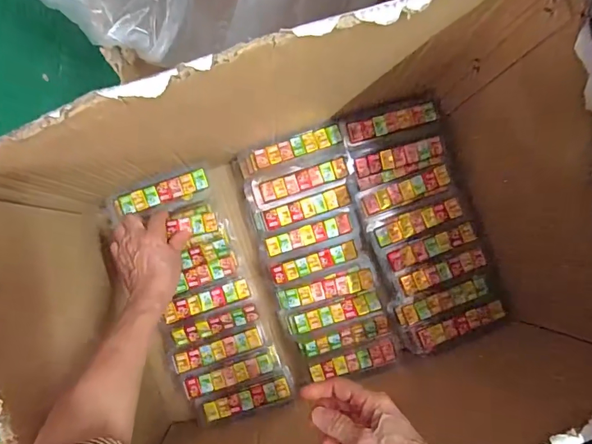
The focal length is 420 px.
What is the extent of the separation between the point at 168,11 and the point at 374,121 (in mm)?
313

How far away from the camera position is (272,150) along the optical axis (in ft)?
1.869

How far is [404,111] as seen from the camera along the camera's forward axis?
58.4 centimetres

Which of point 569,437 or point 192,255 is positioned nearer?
point 569,437

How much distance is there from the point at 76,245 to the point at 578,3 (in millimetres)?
552

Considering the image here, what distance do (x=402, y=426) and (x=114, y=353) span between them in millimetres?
256

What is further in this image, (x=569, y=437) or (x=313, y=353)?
(x=313, y=353)

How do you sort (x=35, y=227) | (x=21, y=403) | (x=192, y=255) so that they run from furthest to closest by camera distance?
(x=192, y=255) → (x=35, y=227) → (x=21, y=403)

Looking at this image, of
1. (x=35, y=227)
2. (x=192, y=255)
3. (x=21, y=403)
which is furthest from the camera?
(x=192, y=255)

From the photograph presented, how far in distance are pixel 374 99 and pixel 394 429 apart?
0.405 meters

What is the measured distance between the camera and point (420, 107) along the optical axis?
1.905 ft

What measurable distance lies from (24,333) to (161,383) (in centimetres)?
27.8

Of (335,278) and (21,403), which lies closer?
(21,403)

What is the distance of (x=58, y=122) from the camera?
0.316 metres

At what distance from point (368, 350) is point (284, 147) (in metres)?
0.300

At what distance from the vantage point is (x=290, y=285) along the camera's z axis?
0.575 meters

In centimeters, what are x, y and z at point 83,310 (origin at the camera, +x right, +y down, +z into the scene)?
(-25.0, 10.4, 46.7)

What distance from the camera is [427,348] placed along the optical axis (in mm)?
569

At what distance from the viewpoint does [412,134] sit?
23.14 inches

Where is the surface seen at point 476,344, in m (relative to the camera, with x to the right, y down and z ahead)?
(0.235, 0.163, 0.549)

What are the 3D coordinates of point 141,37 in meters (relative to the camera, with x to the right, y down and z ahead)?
(-0.220, -0.259, 0.602)

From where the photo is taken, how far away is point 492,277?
0.575 m

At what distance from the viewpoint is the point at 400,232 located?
582 millimetres
